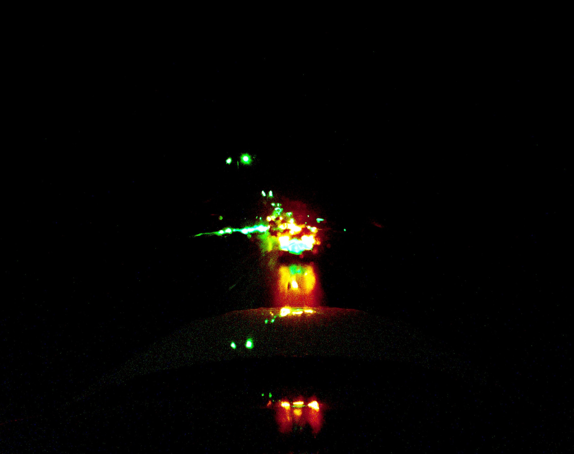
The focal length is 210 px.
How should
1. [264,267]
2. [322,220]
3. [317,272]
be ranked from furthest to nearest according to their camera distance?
[322,220] → [264,267] → [317,272]

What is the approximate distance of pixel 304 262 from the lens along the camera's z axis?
31.0 ft

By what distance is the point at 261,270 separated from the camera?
24.1 feet

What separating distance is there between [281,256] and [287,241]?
2.35ft

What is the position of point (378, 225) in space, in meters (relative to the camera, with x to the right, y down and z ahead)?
(10.47, -0.08, 25.85)

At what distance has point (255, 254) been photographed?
1145 cm

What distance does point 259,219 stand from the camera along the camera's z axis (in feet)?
189

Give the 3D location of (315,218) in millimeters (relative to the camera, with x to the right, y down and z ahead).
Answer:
(6140, -1934, 54656)

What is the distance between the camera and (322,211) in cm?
5451

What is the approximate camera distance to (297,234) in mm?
9974

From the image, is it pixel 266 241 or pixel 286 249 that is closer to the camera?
pixel 286 249

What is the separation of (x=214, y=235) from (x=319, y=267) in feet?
43.4

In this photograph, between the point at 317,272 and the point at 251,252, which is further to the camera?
the point at 251,252

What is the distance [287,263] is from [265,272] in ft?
5.00

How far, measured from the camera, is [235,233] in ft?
79.0

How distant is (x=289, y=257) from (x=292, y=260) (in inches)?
25.4

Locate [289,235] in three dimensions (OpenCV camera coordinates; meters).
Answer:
(-0.05, 0.46, 9.94)

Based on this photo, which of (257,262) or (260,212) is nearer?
(257,262)

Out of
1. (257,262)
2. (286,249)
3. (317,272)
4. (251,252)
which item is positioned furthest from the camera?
(251,252)

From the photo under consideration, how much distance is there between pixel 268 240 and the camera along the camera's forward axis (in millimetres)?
57605

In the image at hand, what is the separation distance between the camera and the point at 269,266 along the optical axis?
7913 mm

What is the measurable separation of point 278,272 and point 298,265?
148 centimetres

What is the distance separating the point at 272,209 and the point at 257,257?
47962mm
